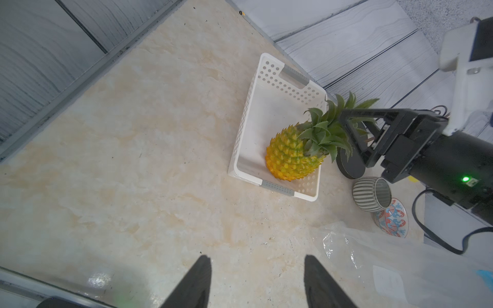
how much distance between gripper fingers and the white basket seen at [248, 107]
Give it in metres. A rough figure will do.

0.31

